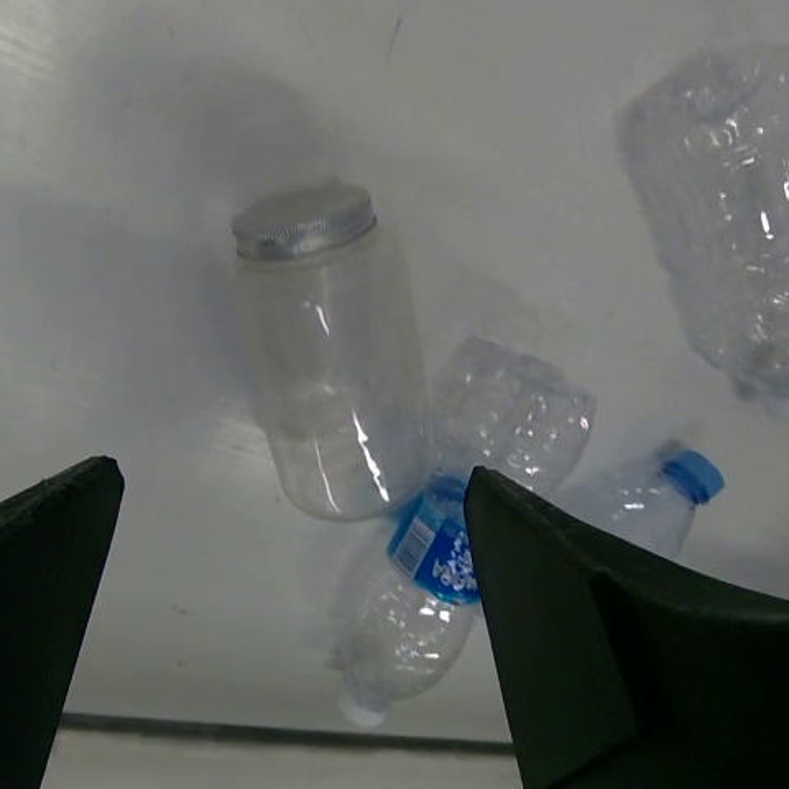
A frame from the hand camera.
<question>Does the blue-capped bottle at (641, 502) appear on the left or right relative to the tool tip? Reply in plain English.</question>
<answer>Right, as far as I can tell.</answer>
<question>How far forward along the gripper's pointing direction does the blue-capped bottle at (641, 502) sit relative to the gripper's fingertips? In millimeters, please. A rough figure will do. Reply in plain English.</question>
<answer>121mm from the fingertips.</answer>
